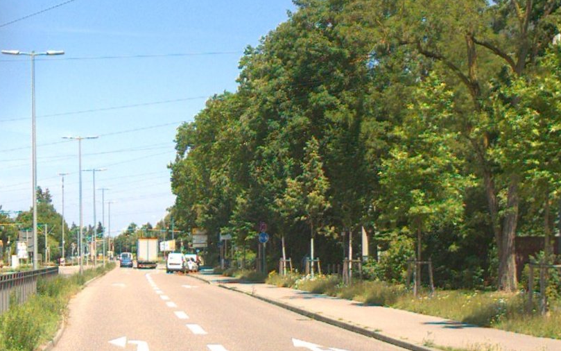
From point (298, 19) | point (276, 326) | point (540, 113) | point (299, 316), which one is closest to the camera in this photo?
point (540, 113)

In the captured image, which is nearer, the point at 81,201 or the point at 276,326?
the point at 276,326

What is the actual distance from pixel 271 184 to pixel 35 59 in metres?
20.5

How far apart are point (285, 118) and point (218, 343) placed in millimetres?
41069

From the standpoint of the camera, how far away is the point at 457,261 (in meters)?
44.3

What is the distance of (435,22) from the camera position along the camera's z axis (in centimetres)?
3304

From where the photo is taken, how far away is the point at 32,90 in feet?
135

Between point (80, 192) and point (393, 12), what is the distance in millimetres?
35149

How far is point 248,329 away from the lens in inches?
922

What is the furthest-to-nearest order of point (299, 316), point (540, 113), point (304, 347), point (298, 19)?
point (298, 19), point (299, 316), point (540, 113), point (304, 347)

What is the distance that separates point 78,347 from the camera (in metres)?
18.2

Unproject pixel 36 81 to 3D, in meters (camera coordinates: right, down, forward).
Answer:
(-9.11, -3.37, 41.42)

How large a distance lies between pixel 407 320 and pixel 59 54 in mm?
21112

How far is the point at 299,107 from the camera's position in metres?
60.3

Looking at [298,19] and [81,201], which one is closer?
[298,19]

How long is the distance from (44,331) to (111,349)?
1565mm

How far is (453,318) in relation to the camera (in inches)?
1001

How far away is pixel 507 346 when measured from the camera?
17.9 meters

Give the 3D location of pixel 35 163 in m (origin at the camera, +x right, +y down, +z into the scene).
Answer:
(-9.08, -0.47, 41.08)

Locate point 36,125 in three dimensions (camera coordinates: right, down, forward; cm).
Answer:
(-908, -179, 4124)

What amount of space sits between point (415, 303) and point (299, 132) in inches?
1218

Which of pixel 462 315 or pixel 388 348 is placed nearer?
pixel 388 348

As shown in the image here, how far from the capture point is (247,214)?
70279 mm
